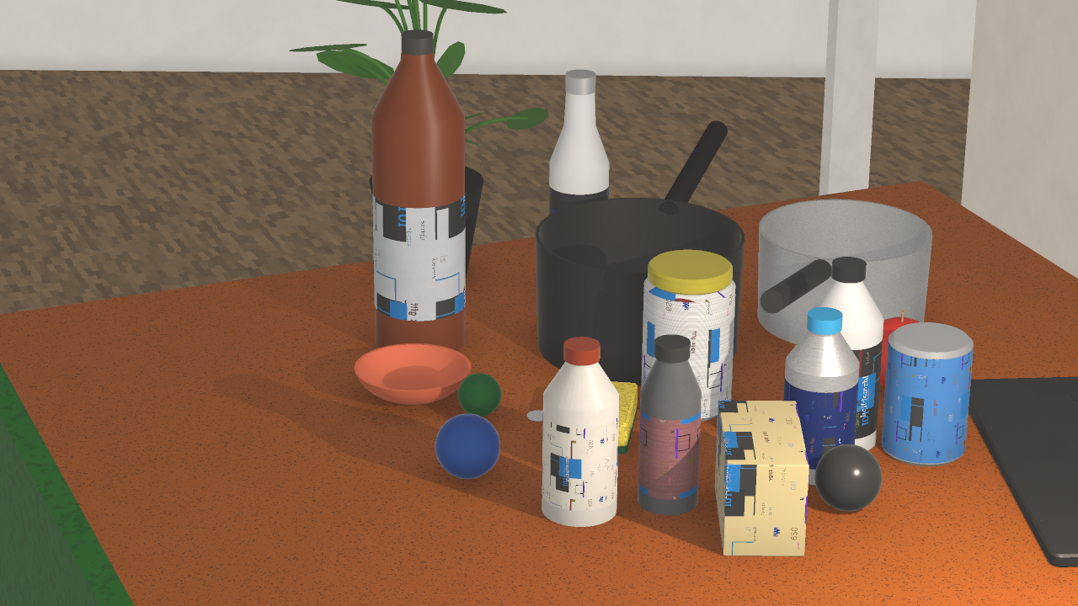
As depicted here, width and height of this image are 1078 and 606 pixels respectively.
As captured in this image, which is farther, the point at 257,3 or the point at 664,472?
the point at 257,3

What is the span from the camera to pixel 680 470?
2190 mm

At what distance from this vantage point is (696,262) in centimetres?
235.7

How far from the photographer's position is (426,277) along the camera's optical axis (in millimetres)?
2467

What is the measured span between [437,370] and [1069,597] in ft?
2.17

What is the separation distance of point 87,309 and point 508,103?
2.67m

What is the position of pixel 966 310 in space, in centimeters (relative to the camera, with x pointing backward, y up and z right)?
(-261.9, -0.8, 43.0)

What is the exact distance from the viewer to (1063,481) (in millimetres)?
2243

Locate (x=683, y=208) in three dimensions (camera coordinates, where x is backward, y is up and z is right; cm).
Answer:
(-257.2, 9.4, 14.3)

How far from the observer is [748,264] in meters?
2.73

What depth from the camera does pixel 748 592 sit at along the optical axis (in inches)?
82.06

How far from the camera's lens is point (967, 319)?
2599 mm

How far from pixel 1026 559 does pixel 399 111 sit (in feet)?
2.33

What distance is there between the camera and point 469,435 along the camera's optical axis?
7.329 feet

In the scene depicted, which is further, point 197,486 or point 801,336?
point 801,336

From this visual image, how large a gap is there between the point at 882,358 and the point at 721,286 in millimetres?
187

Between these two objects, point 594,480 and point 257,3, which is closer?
point 594,480
